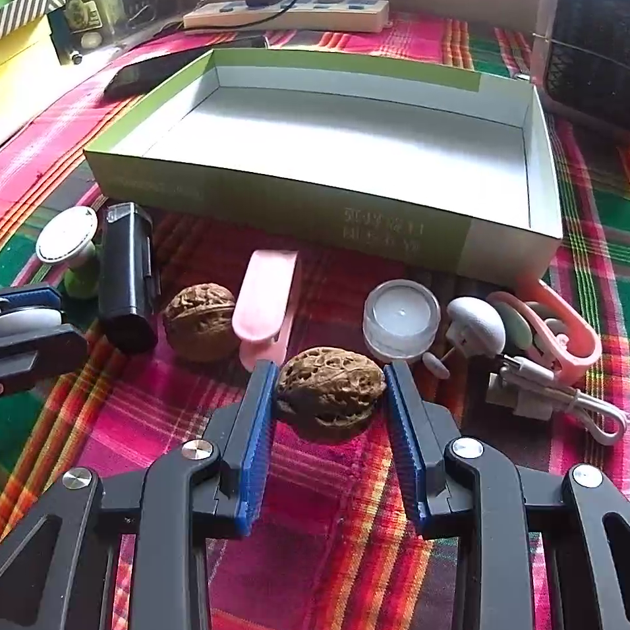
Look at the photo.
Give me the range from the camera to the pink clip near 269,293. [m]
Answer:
about 0.143 metres
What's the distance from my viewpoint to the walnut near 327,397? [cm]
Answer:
about 10.2 centimetres
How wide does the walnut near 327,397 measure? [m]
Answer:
about 0.028 metres
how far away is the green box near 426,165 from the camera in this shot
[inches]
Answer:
about 8.8 inches
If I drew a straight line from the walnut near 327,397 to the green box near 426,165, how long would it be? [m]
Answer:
about 0.163 metres
